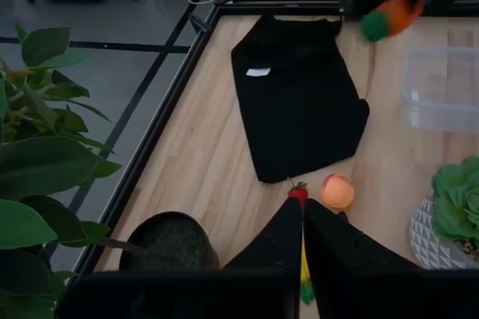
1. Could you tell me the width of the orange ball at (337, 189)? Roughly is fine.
5 centimetres.
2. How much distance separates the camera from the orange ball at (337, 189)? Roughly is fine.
43 centimetres.
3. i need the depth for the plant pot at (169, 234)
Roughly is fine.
40 centimetres.
